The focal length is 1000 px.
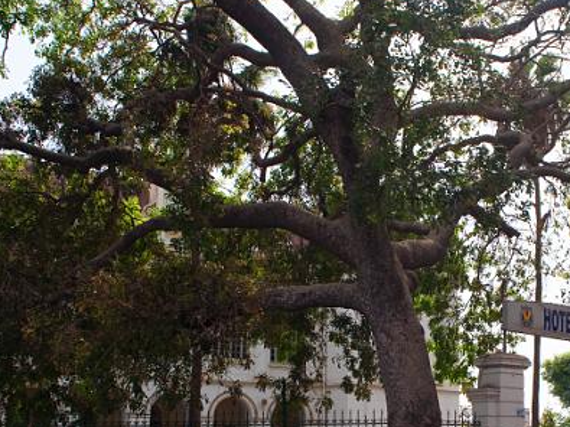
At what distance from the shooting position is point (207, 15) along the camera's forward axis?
1900 centimetres

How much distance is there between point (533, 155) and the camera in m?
18.4

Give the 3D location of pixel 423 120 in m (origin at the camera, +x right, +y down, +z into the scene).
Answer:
(2.16, -1.44, 15.52)

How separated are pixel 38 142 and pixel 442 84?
7.46m

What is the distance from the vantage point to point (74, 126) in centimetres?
1806

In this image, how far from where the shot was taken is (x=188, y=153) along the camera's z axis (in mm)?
16722

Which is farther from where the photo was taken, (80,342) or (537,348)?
(537,348)

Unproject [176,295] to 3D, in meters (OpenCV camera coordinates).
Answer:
(-1.67, 1.27, 15.50)

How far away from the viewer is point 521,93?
57.1 ft

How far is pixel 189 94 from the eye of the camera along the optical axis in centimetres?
1842

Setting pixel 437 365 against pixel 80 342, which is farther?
pixel 437 365

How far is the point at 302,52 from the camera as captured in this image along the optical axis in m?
17.0

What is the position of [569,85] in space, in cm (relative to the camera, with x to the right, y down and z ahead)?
(491, -221, 1717)

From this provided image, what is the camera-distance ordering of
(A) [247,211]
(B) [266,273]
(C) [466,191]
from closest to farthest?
(C) [466,191] → (A) [247,211] → (B) [266,273]

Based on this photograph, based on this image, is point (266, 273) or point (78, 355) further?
point (266, 273)

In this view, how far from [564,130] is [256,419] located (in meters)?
18.3

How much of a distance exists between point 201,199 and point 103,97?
4092 millimetres

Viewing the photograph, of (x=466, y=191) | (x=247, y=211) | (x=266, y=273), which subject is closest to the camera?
(x=466, y=191)

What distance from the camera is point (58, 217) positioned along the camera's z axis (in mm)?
18121

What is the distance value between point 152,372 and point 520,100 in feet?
24.8

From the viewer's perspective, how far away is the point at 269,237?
68.2 feet

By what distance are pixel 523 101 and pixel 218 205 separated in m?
5.51

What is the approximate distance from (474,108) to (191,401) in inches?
321
